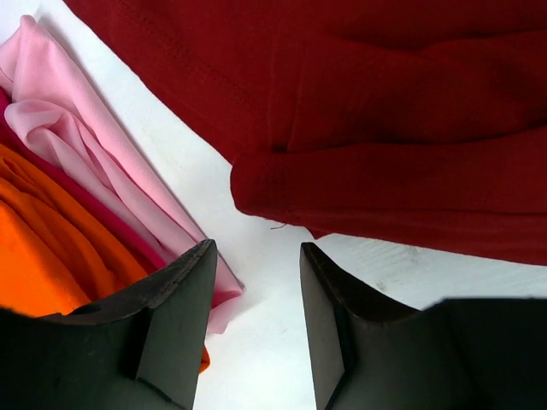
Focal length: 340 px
**Question:** Does the hand show up to the right of the pink cloth located at column 57, row 114 in the frame? Return JSON.
**Answer:** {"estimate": true}

**Question:** Consider the red cloth located at column 373, row 119. Is the pink cloth located at column 57, row 114 to its right or its left in the image? Return JSON.
**Answer:** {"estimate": "left"}

**Question:** To end up at the red cloth located at column 373, row 119, does the pink cloth located at column 57, row 114 have to move farther from the camera or closer to it? Return JSON.
**Answer:** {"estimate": "closer"}

